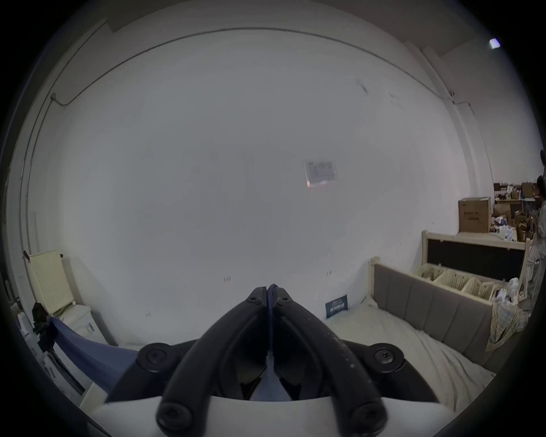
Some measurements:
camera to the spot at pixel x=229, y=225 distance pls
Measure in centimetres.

Around 83.9 cm.

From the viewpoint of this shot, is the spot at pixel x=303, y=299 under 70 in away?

Yes

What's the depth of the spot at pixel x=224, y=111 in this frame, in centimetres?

82.1 cm.

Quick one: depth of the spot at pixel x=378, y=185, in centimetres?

Looks like 102.2 cm.

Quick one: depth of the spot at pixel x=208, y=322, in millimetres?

Its depth is about 808 mm.

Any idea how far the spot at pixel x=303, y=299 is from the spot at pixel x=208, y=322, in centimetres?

I get 61.2 cm.

